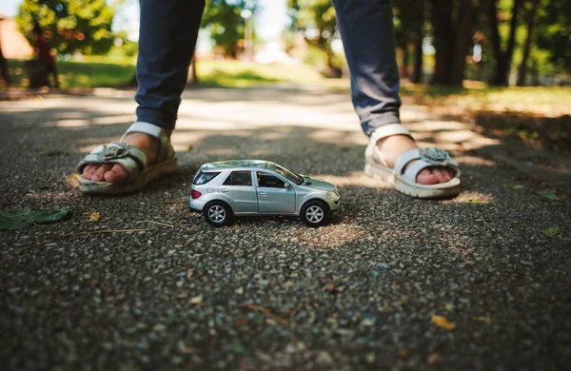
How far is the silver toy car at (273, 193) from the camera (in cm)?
36.0
